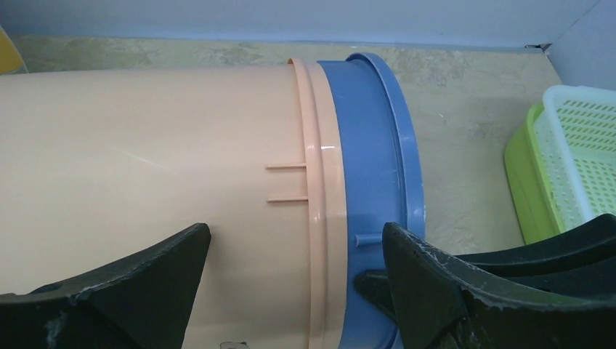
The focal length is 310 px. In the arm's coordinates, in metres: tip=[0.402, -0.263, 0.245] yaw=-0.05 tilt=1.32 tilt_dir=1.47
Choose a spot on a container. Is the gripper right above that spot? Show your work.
Container: at (144, 152)
Where the gripper would land: (295, 230)
Offset right in the image ≈ -0.075 m
Offset up in the image ≈ 0.031 m
Image right, in the arm's axes = (cos(yaw), sin(yaw)) = (cos(-0.05), sin(-0.05)) = (0.999, -0.050)
Image up, in the arm's axes = (-sin(yaw), cos(yaw)) = (0.050, 0.999)
Move = offset right × image right + offset up × image up = -0.075 × (0.999, -0.050) + 0.031 × (0.050, 0.999) = (-0.073, 0.035) m
Target = tip + move = (0.402, -0.263) + (-0.073, 0.035) = (0.329, -0.228) m
Length of the move = √((-0.073)² + 0.035²) = 0.081 m
Lined up (within 0.02 m)? 0.081 ≥ 0.02, so no
